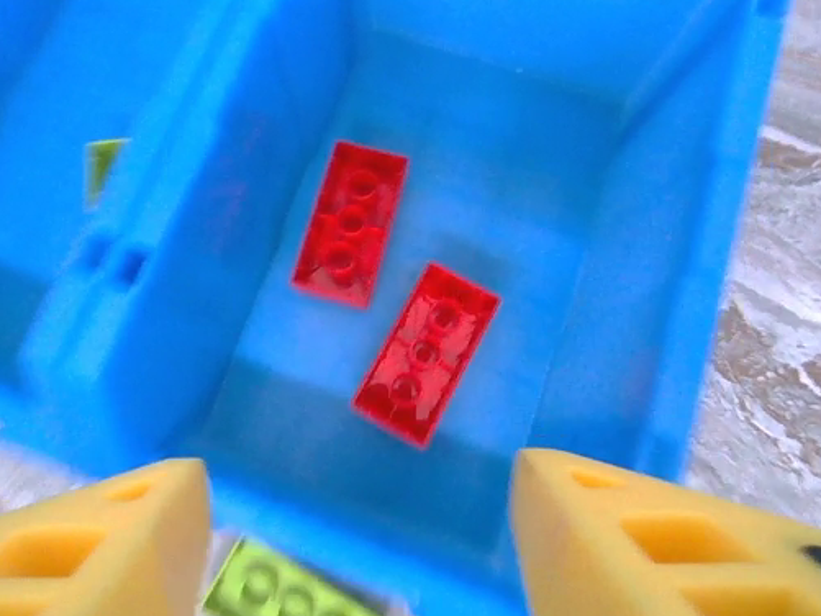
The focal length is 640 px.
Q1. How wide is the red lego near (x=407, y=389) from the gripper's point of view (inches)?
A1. 1.2 inches

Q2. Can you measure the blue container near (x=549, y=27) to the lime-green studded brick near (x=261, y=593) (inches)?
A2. 9.9 inches

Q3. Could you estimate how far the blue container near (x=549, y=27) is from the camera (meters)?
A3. 0.262 meters

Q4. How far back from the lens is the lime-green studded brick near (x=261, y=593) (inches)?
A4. 9.5 inches

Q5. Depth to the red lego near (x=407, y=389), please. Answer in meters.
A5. 0.243 meters

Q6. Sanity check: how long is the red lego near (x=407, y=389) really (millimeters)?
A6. 64 millimeters

